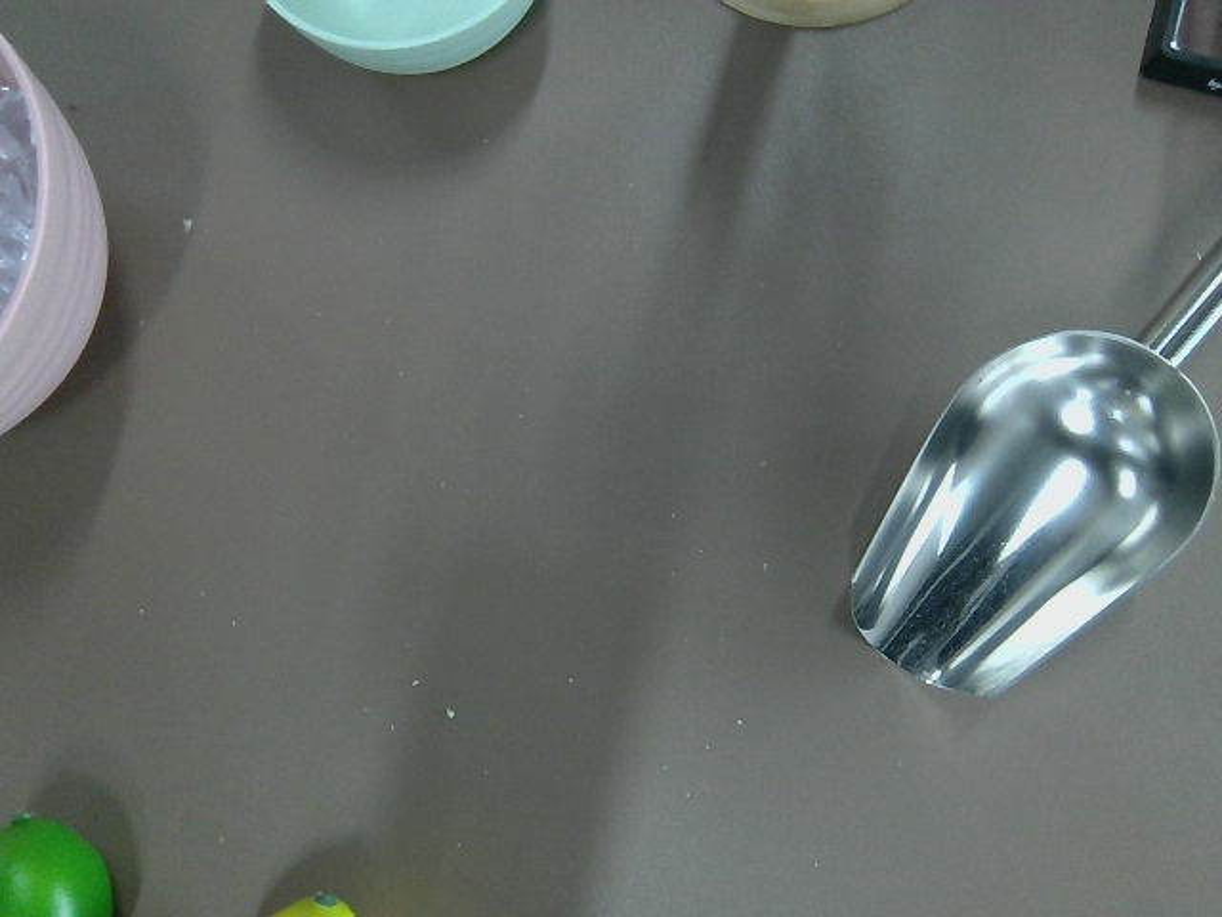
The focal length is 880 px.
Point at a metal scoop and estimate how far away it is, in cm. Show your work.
Position in the image: (1058, 482)
Endpoints: (985, 367), (1149, 576)
Apparent size = sqrt((1149 - 985)^2 + (576 - 367)^2) = 266 px
True size: about 9.7 cm
Distance = focal length * true size / apparent size = 880 * 9.7 / 266 = 32.1 cm
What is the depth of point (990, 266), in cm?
37.5
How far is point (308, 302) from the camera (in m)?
0.391
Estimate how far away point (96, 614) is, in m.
0.379
